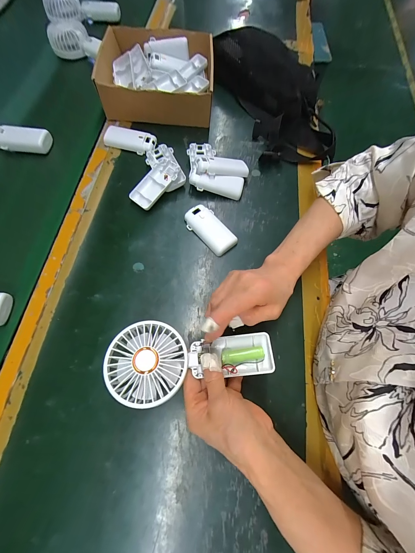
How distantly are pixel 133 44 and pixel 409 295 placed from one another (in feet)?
2.235

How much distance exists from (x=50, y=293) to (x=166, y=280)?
164mm

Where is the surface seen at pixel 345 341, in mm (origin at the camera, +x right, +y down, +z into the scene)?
(150, 71, 251)

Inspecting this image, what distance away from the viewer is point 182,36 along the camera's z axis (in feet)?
1.624

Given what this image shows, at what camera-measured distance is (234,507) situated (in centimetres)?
25.4

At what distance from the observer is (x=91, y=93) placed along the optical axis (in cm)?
51.5

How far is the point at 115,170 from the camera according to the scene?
16.63 inches

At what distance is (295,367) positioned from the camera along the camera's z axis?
12.17 inches

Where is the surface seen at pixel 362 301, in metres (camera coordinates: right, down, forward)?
(0.167, 0.027, 0.249)

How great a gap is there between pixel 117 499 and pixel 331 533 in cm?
21.3

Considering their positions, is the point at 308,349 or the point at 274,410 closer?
the point at 274,410

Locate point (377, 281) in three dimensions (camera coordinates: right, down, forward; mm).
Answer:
(182, 6, 247)

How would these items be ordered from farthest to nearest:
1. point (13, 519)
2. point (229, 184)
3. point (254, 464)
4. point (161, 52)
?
point (161, 52), point (229, 184), point (13, 519), point (254, 464)

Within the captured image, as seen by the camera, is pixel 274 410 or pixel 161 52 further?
pixel 161 52

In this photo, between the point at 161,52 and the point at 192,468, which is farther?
the point at 161,52

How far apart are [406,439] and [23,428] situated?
38.7 cm

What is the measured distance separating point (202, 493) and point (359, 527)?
0.504ft

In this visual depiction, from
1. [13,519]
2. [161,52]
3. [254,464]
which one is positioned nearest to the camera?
[254,464]

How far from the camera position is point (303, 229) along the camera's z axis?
12.04 inches

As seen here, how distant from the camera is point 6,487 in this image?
25.4 centimetres

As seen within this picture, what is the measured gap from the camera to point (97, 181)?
407mm

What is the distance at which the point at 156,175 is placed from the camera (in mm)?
408

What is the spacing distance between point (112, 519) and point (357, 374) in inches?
11.74
